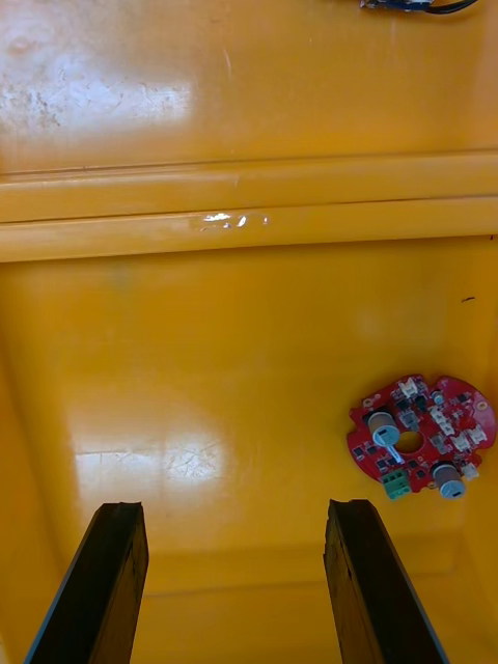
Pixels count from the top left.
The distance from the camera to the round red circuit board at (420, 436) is 10.5 inches.
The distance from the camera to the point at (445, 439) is 10.2 inches.
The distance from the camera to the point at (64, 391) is 9.9 inches.
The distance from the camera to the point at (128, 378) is 9.8 inches.
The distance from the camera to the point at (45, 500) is 11.0 inches.
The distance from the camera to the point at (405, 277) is 9.3 inches.
